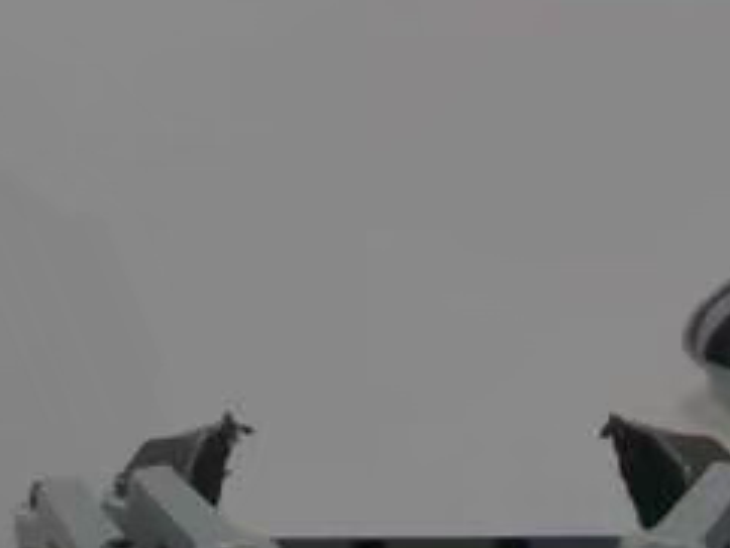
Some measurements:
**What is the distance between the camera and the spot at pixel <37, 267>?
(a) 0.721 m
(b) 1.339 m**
a

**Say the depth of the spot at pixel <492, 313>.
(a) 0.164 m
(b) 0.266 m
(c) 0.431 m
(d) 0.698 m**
d

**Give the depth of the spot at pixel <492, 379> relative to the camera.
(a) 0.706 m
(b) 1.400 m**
a

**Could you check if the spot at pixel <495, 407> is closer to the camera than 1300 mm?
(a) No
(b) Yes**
b

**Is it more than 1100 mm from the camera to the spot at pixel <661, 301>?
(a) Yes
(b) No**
b

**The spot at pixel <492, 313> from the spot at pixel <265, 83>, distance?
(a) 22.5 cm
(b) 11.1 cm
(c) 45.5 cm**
a

